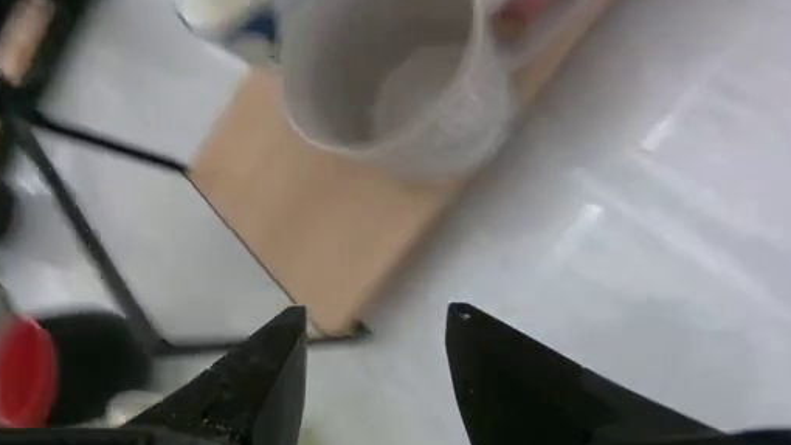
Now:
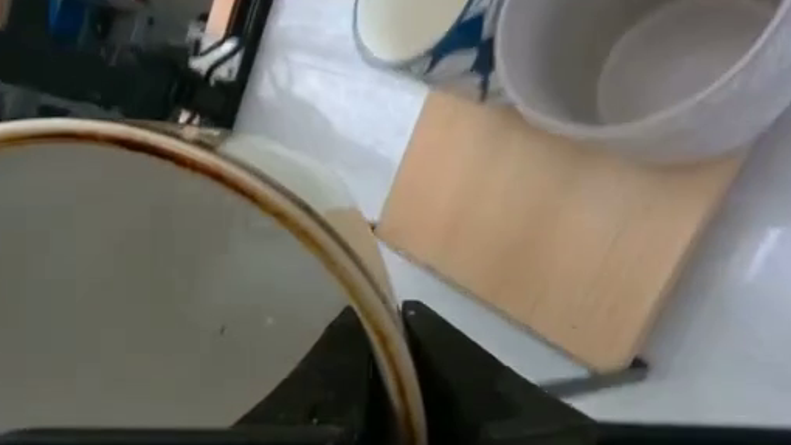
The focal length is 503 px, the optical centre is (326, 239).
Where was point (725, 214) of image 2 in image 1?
[445, 229]
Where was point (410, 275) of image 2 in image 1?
[213, 220]
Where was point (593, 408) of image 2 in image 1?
[322, 361]
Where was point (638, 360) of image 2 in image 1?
[362, 326]
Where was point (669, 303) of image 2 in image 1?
[392, 289]
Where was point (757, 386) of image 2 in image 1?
[427, 362]
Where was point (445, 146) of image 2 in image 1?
[257, 112]
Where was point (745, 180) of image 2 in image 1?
[464, 206]
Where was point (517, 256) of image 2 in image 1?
[287, 228]
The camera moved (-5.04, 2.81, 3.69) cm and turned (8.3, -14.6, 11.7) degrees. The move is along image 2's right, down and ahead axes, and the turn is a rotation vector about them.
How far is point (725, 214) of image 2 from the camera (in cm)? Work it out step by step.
Same point in image 1: (445, 229)
Lens distortion: small
Corrected for the turn = (445, 229) rotated by (-8.3, 14.6, -11.7) degrees = (595, 264)
Shift in x = 595 - 725 = -130 px
Pixels from centre = 595 - 326 = 269 px
Depth = (focal length * move right - pixels from centre * move ahead) / shift = (503 * (-5.04) - 269 * 3.69) / (-130) = (-2535.12 - 992.61) / (-130) = -3527.73 / (-130) = 27.1 cm
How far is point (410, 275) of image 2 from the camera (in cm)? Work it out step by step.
Same point in image 1: (213, 220)
Lens distortion: small
Corrected for the turn = (213, 220) rotated by (-8.3, 14.6, -11.7) degrees = (348, 303)
Shift in x = 348 - 410 = -62 px
Pixels from centre = 348 - 326 = 22 px
Depth = (focal length * move right - pixels from centre * move ahead) / shift = (503 * (-5.04) - 22 * 3.69) / (-62) = (-2535.12 - 81.18) / (-62) = -2616.3 / (-62) = 42.2 cm
